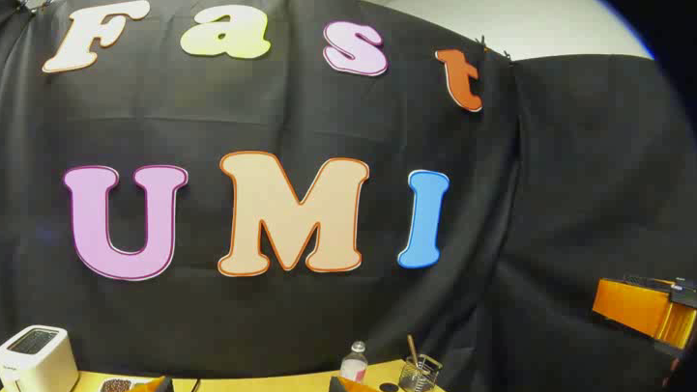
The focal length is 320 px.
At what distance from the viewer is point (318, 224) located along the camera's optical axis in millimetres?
702

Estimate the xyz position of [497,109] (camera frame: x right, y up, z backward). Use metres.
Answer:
(0.551, 0.360, -0.978)

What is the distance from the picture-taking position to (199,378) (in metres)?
0.563

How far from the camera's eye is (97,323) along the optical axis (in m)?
0.473

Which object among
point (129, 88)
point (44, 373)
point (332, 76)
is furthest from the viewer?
point (332, 76)

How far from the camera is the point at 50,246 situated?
1.478 feet

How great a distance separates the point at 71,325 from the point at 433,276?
38.67 inches

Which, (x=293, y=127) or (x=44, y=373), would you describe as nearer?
(x=44, y=373)

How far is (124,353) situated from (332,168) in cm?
72.2

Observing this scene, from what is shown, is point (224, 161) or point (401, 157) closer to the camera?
point (224, 161)

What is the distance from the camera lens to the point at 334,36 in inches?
31.54

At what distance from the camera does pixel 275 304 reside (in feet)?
2.153

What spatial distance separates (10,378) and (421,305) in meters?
1.027

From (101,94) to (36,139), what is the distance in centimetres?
21.5

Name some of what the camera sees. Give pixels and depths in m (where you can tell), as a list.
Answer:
- white toaster [34, 366]: 0.247 m
- small dish tray [115, 387]
- clear cup [419, 377]

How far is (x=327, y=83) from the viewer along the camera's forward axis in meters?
0.766

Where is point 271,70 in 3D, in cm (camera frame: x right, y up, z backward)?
(-16.7, 36.7, -70.7)

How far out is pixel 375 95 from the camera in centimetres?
81.6
